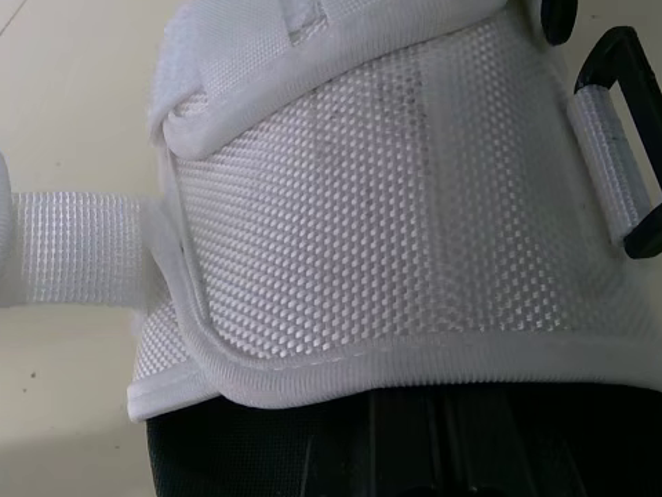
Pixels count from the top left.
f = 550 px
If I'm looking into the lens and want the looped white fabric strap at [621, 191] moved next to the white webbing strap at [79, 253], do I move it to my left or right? Right
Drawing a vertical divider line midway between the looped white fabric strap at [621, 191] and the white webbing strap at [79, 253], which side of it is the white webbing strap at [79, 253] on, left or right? Left
